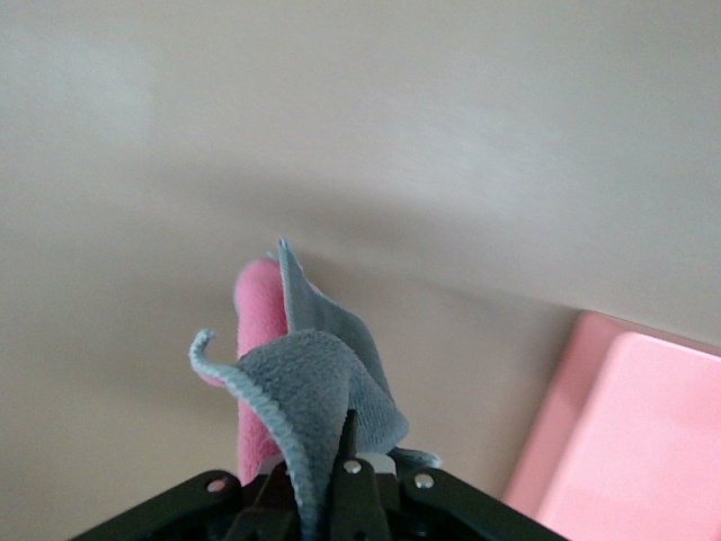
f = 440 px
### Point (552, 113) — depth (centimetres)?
41.3

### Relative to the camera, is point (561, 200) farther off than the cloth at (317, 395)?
yep

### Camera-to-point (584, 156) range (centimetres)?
41.7

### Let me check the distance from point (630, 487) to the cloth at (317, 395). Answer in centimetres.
49.8

